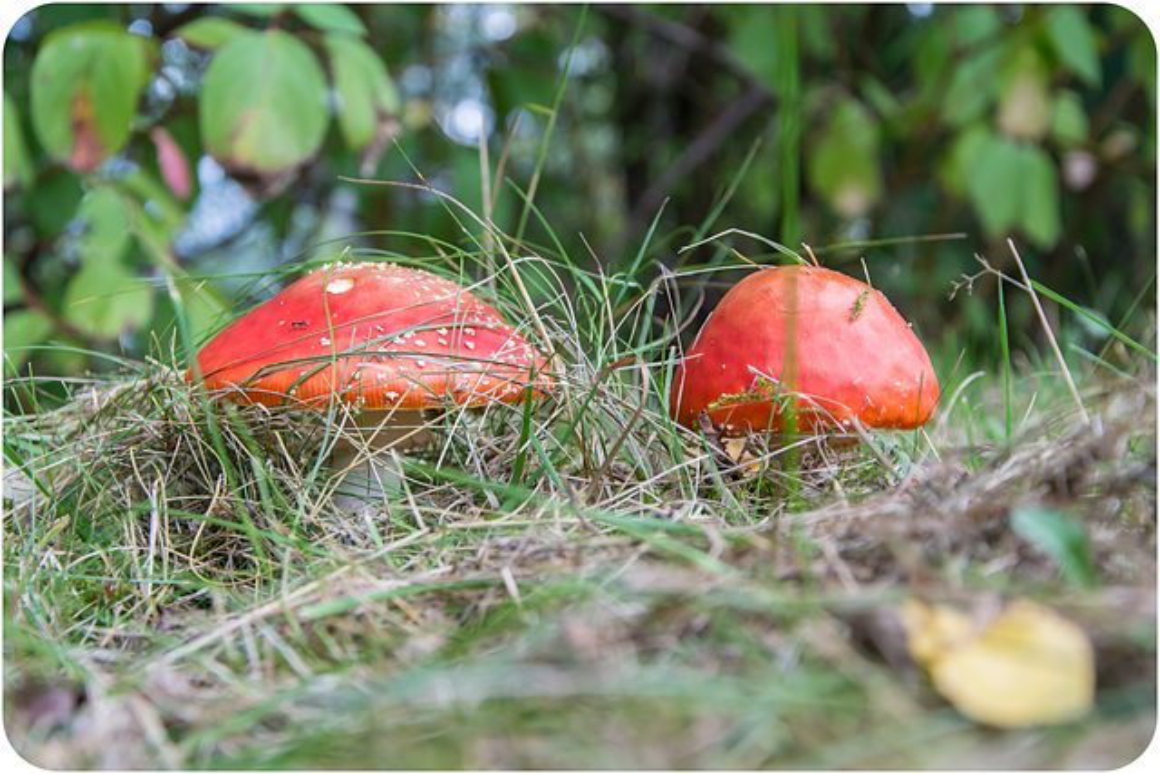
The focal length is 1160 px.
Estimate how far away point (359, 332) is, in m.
0.448
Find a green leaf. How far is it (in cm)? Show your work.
Location: (87, 91)
Edge pixels: (67, 165), (106, 24)
Size in pixels = √((106 - 67)² + (165 - 24)²) = 146 px
Actual size ≈ 7.0 cm
Distance from the camera = focal length × actual size / size in pixels = 1160 × 7.0 / 146 = 55.6 cm
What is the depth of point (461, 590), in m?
0.356
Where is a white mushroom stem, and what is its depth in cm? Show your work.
Location: (374, 455)
Edge pixels: (338, 506), (405, 410)
Size in pixels = √((405 - 338)² + (506 - 410)²) = 117 px
Actual size ≈ 4.8 cm
Distance from the camera = focal length × actual size / size in pixels = 1160 × 4.8 / 117 = 47.6 cm
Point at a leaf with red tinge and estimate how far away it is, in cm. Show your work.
Location: (263, 107)
Edge pixels: (260, 193), (267, 31)
Size in pixels = √((267 - 260)² + (193 - 31)²) = 162 px
Actual size ≈ 7.6 cm
Distance from the camera = focal length × actual size / size in pixels = 1160 × 7.6 / 162 = 54.4 cm
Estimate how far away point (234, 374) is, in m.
0.448
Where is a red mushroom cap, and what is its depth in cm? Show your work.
Location: (372, 343)
Edge pixels: (205, 347), (542, 357)
Size in pixels = √((542 - 205)² + (357 - 347)²) = 337 px
Actual size ≈ 13.1 cm
Distance from the camera = focal length × actual size / size in pixels = 1160 × 13.1 / 337 = 45.1 cm
